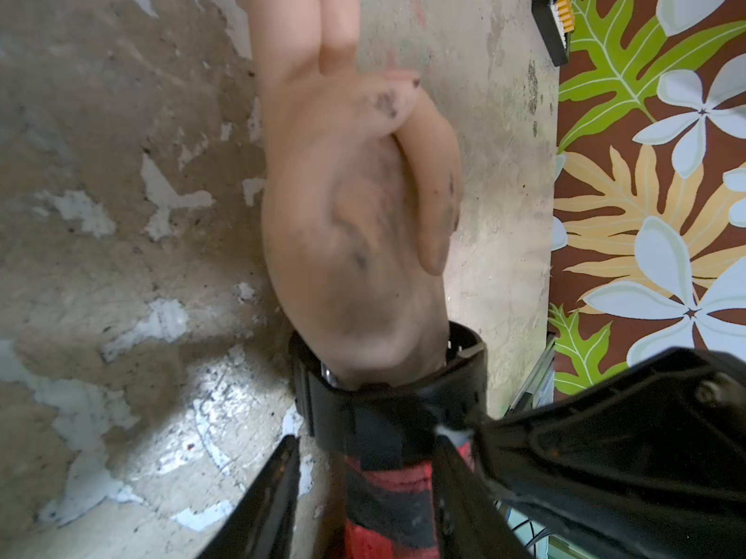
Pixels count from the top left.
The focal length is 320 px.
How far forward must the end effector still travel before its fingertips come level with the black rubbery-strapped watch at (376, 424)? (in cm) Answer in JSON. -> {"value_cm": 0.7}
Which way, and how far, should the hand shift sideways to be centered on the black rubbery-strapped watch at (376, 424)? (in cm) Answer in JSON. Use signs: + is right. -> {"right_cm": 0.3}
